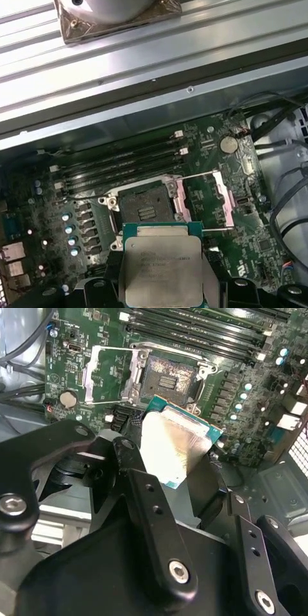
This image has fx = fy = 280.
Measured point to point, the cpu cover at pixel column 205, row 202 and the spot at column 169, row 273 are 184 mm apart.
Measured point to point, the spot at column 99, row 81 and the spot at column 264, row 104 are 210 mm apart.
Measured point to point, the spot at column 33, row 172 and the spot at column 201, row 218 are 206 mm apart.
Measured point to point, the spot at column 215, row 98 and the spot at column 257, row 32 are 169 mm apart.
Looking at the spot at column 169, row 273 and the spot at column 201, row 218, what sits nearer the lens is the spot at column 169, row 273.
